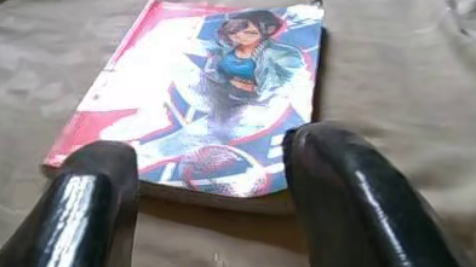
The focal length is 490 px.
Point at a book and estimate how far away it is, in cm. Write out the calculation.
Pixel: (198, 99)
Edge pixels: (95, 78), (313, 108)
Size in pixels = √((313 - 95)² + (108 - 78)²) = 220 px
Actual size ≈ 15.0 cm
Depth = focal length × actual size / size in pixels = 490 × 15.0 / 220 = 33.4 cm
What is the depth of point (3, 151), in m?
0.303
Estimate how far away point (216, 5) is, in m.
0.419
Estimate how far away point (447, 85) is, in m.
0.321
